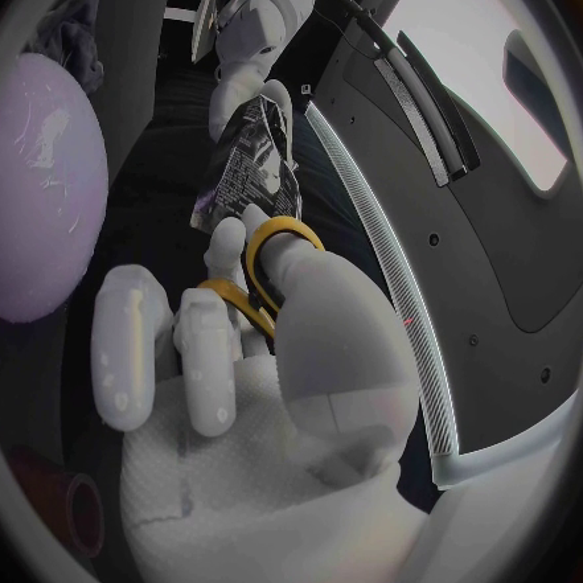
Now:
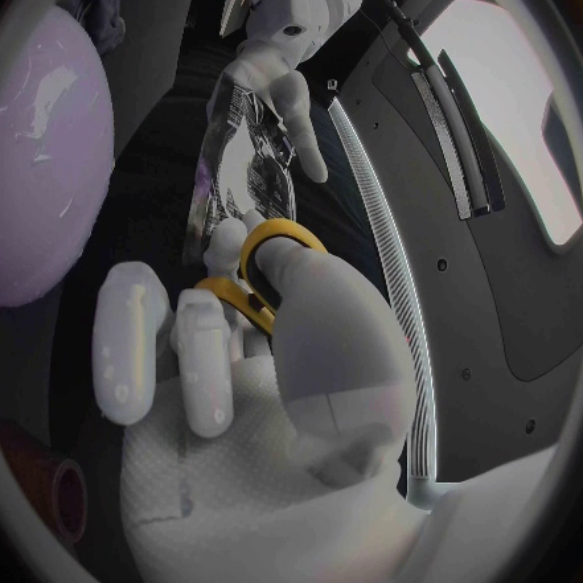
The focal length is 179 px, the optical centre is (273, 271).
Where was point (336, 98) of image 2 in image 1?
[311, 101]
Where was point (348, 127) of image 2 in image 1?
[326, 127]
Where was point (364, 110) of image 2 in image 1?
[339, 107]
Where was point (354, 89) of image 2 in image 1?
[327, 89]
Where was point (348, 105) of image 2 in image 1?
[323, 105]
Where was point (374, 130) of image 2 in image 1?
[351, 124]
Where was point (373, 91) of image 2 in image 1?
[346, 87]
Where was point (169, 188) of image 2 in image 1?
[160, 216]
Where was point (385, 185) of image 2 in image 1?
[368, 175]
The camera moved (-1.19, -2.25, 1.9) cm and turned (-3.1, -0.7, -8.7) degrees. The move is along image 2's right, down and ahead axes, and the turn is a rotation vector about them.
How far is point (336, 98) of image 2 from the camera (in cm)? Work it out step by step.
In image 1: (311, 101)
Lens distortion: too large to triangulate
Estimated depth ≈ 216.3 cm
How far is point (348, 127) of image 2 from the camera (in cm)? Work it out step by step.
In image 1: (326, 127)
Lens distortion: too large to triangulate
Estimated depth ≈ 186.9 cm
